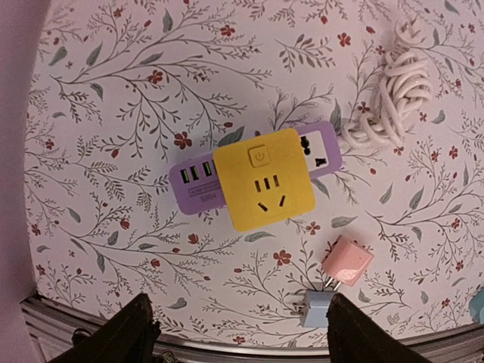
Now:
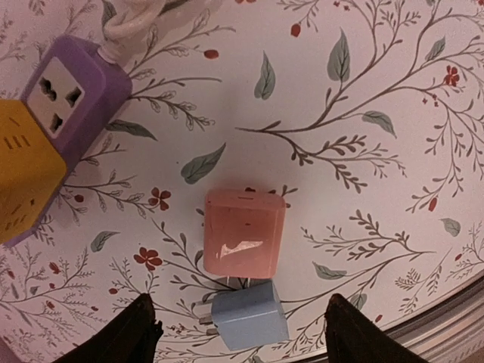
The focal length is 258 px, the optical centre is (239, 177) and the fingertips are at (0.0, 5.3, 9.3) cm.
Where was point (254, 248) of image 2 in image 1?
[354, 271]
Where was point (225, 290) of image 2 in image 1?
[312, 290]
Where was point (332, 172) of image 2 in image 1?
[389, 247]
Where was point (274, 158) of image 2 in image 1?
[371, 231]
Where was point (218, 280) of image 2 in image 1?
[313, 283]
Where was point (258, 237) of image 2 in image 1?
[356, 267]
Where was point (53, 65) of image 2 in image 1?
[315, 134]
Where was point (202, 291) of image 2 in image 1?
[298, 287]
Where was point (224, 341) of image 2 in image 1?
[304, 320]
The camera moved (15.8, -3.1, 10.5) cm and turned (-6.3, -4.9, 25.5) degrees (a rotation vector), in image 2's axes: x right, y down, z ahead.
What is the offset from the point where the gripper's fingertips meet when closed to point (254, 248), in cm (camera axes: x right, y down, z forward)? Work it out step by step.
Match in image 1: (354, 271)
Lens distortion: too large to triangulate
Depth by eye ≈ 12.8 cm
Right of the camera = (x − centre x) × depth ÷ focal length = (254 − 239) × 12.8 ÷ 258 = 0.7 cm
Down from the camera = (y − centre y) × depth ÷ focal length = (248 − 177) × 12.8 ÷ 258 = 3.5 cm
From the fingertips = (right, down, depth) − fingertips = (0.7, 3.5, 12.8) − (0.0, 5.3, 9.3) = (0.7, -1.8, 3.5) cm
Between the fingers? no
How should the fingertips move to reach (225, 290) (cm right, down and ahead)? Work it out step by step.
Match in image 1: (312, 290)
Lens distortion: too large to triangulate
Depth by eye ≈ 16.8 cm
Right of the camera ≈ -1.0 cm
Down from the camera ≈ 7.9 cm
From the fingertips = (right, down, depth) − fingertips = (-1.0, 7.9, 16.8) − (0.0, 5.3, 9.3) = (-1.0, 2.6, 7.5) cm
Between the fingers? no
